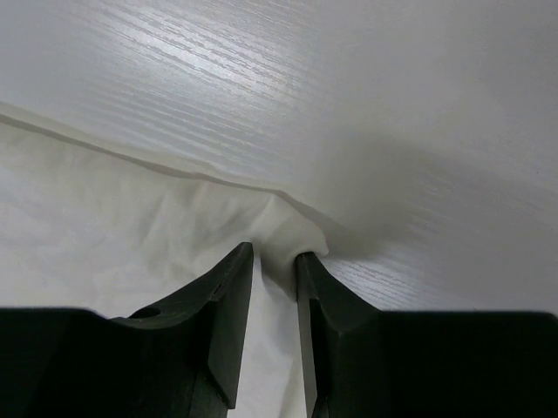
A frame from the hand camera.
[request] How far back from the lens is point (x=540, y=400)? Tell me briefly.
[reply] Point (x=540, y=400) sits 2.9cm from the camera.
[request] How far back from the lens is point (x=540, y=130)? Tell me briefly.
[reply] Point (x=540, y=130) sits 11.3cm from the camera.
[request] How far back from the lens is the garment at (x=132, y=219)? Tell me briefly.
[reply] The garment at (x=132, y=219) sits 16.2cm from the camera.
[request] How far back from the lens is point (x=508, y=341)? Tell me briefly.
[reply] Point (x=508, y=341) sits 3.2cm from the camera.
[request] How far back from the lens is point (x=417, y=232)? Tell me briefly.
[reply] Point (x=417, y=232) sits 13.5cm from the camera.
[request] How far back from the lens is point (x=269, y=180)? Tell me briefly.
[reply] Point (x=269, y=180) sits 14.2cm from the camera.
